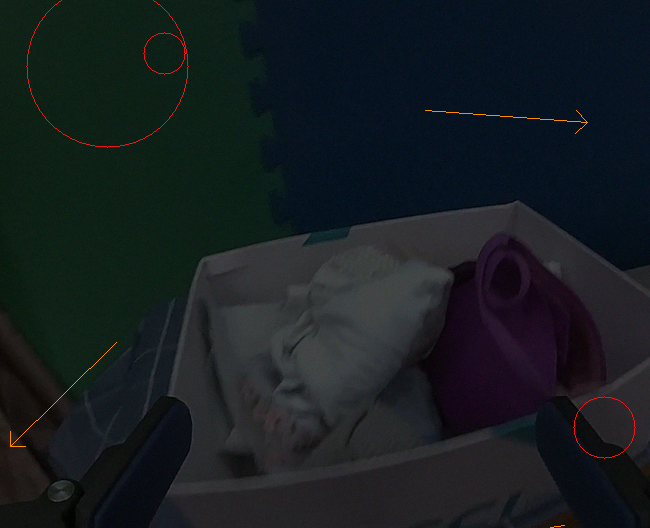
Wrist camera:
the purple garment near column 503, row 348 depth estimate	19.7 centimetres.
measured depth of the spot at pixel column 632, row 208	56.3 centimetres.
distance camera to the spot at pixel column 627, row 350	22.9 centimetres.
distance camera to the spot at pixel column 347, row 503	15.8 centimetres.
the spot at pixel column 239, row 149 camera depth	51.3 centimetres.
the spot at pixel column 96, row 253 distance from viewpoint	55.0 centimetres.
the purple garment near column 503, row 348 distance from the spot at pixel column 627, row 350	12.1 centimetres.
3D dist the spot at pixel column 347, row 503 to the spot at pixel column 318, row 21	47.2 centimetres.
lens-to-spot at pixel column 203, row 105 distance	48.0 centimetres.
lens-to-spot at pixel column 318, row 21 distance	43.1 centimetres.
